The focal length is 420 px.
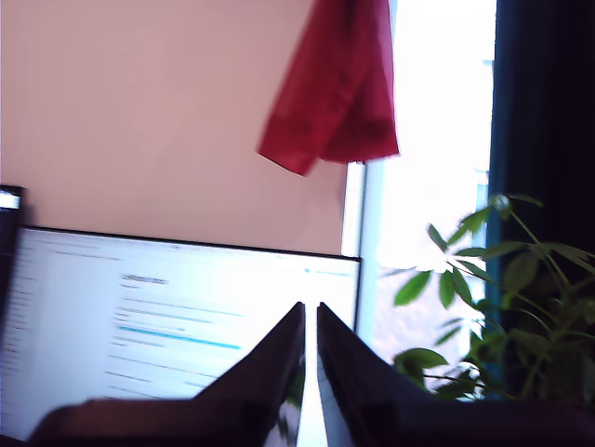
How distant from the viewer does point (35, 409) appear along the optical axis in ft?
2.018

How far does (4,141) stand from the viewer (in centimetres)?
77.2

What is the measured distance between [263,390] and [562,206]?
1.833 feet

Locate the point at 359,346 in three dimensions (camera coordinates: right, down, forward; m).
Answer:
(0.013, 0.029, 0.100)

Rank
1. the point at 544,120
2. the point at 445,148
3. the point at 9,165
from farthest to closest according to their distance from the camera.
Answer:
the point at 9,165 → the point at 445,148 → the point at 544,120

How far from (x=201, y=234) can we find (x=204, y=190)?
7.3 centimetres

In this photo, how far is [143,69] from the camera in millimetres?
722

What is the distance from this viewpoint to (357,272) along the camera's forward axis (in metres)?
0.515

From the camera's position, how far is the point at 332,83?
1.744ft

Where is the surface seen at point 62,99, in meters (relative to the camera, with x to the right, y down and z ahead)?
(-0.423, -0.220, 0.750)

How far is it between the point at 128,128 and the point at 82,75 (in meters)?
0.131

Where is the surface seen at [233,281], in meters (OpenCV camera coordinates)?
(-0.091, 0.076, 0.554)

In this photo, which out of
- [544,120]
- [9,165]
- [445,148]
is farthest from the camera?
[9,165]

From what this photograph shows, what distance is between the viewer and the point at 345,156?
599 millimetres

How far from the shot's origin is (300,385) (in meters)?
0.112

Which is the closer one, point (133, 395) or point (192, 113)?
point (133, 395)

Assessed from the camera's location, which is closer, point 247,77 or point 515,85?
point 515,85

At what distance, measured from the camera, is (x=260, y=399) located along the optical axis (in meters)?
0.077

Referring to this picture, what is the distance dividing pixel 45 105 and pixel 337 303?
637 millimetres

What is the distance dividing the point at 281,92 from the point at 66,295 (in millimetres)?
431

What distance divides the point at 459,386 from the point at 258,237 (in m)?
0.355

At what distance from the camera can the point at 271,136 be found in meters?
0.535

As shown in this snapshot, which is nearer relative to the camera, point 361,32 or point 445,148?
point 361,32
